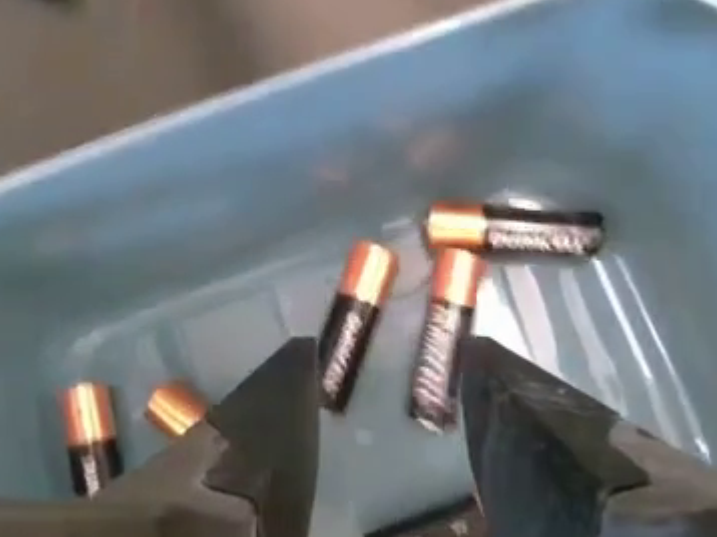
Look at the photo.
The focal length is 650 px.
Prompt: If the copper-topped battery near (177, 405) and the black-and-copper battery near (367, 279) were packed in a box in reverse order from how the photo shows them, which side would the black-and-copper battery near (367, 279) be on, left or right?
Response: left

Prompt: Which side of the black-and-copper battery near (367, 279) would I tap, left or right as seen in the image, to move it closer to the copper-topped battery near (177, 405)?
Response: right

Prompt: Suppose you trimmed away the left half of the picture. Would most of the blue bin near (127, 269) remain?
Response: no

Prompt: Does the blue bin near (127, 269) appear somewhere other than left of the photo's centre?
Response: no

